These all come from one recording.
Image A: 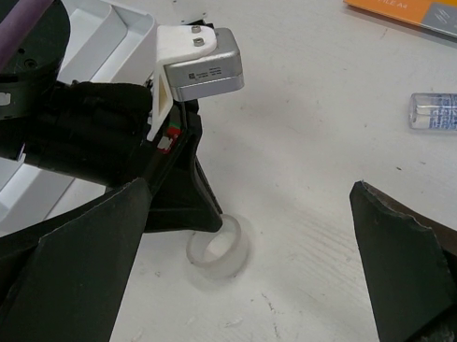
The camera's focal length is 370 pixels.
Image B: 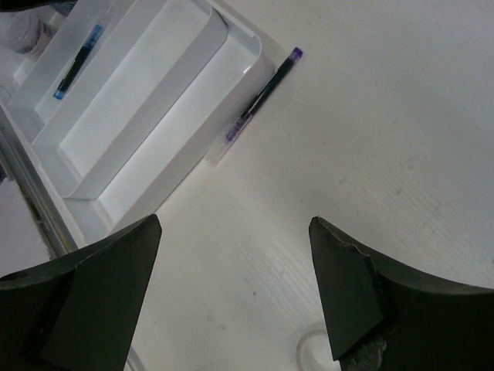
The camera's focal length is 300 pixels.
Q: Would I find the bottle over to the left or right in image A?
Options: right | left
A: right
